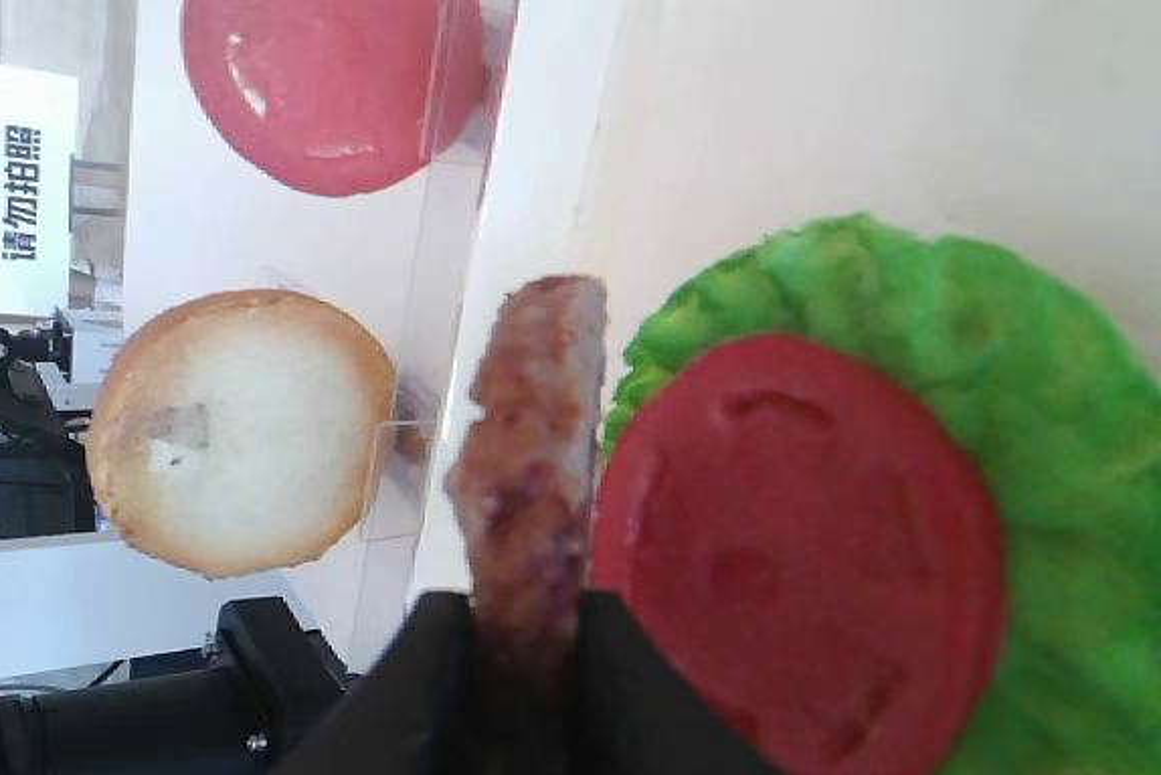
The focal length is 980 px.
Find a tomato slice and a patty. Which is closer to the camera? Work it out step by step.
Tomato slice: at (793, 567), depth ≈ 16.4 cm
Patty: at (528, 468), depth ≈ 10.8 cm
Depths: 10.8 < 16.4
Closer to the camera: patty
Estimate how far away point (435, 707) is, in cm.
9.0
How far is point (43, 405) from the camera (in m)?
1.152
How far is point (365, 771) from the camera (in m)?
0.078
